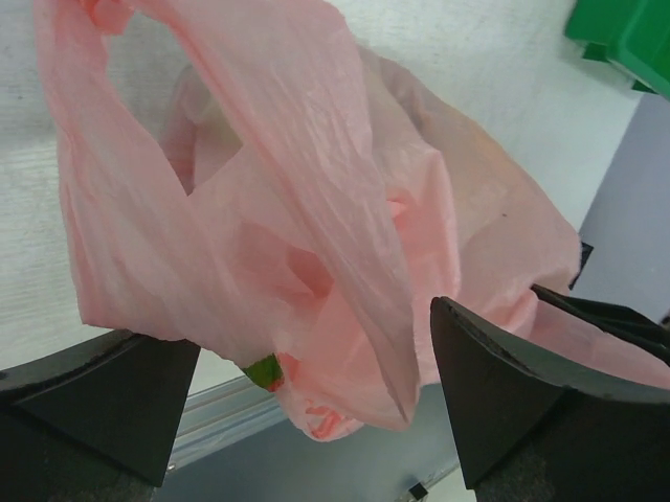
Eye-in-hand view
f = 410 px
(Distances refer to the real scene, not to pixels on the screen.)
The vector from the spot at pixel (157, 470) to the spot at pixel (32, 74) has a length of 18.7 centimetres.
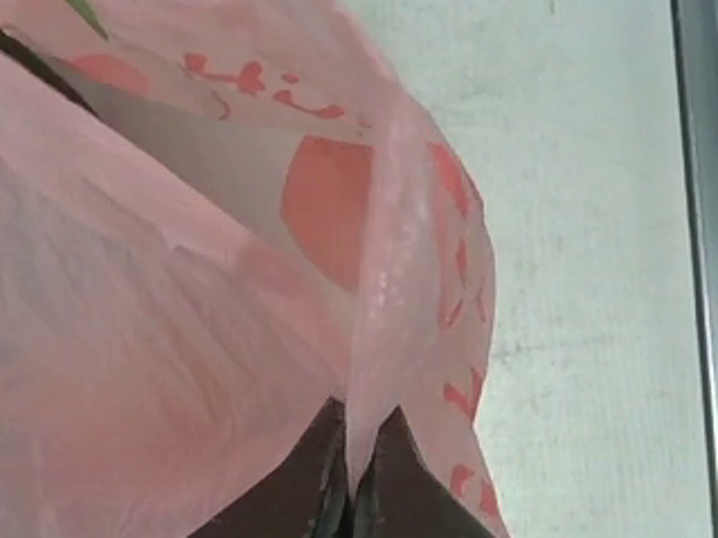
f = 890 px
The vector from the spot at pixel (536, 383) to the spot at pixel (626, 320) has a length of 4.8 centimetres.
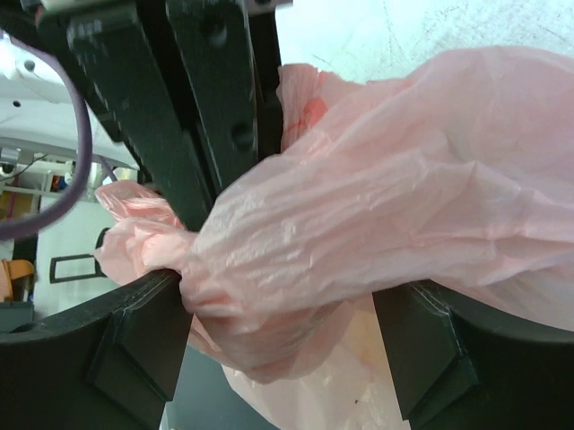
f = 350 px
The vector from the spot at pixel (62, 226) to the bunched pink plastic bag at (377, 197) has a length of 295.6 centimetres.
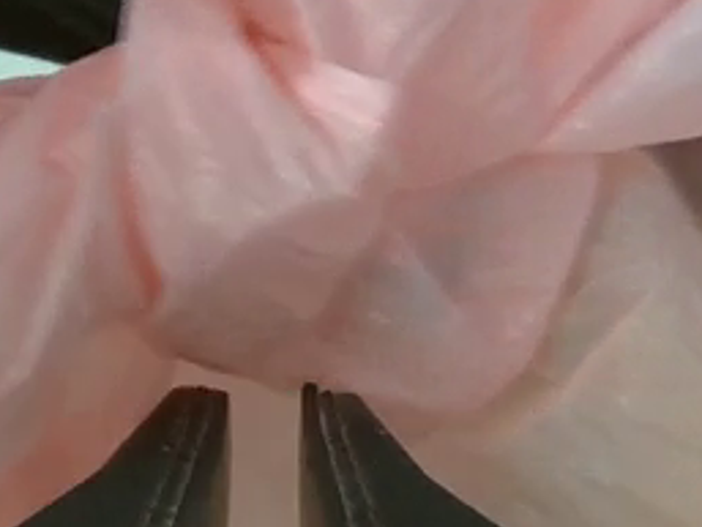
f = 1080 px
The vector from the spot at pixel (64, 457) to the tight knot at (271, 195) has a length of 4.7 centimetres.
